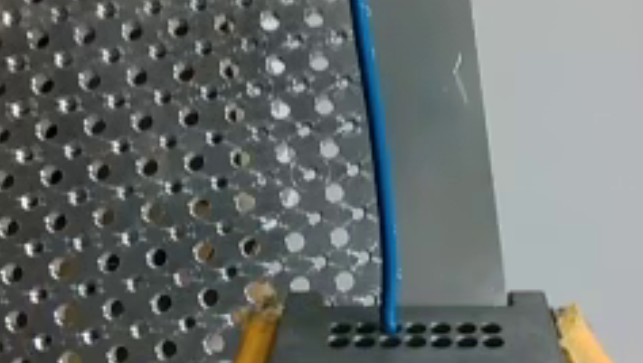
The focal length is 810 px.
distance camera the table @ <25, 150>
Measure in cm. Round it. 37 centimeters
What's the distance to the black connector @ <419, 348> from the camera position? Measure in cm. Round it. 11 centimeters
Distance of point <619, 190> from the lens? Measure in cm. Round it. 38 centimeters
